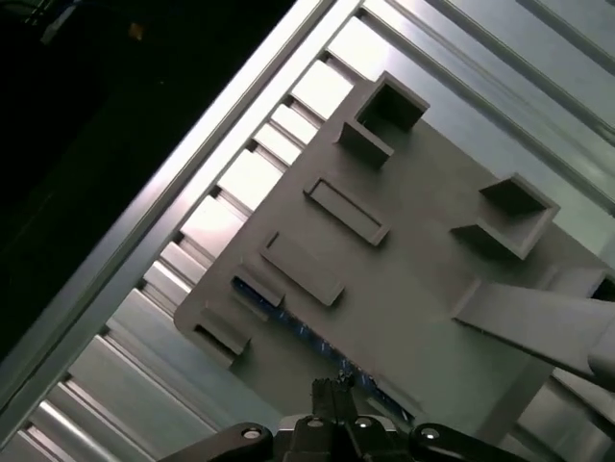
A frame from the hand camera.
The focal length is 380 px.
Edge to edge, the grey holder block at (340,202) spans 1.7 cm.
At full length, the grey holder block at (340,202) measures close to 5.6 cm.
